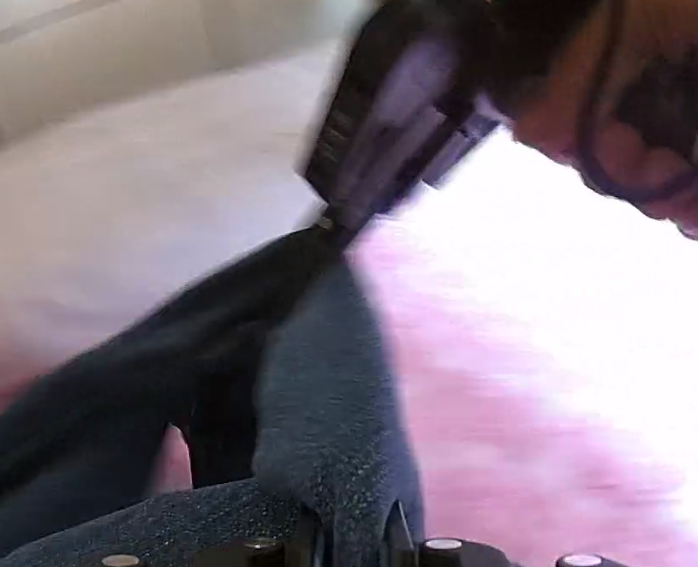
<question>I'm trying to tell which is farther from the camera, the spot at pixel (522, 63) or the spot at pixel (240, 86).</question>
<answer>spot at pixel (240, 86)</answer>
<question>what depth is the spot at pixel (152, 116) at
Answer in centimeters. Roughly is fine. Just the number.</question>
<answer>115</answer>
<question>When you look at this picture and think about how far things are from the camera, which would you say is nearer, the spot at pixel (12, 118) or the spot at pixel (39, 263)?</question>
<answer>spot at pixel (39, 263)</answer>
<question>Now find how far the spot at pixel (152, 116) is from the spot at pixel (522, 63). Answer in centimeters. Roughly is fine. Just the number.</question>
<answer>107</answer>
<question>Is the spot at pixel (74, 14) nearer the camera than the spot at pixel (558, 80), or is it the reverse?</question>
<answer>spot at pixel (558, 80)</answer>
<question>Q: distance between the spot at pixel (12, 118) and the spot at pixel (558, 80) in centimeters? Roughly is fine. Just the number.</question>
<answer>206</answer>
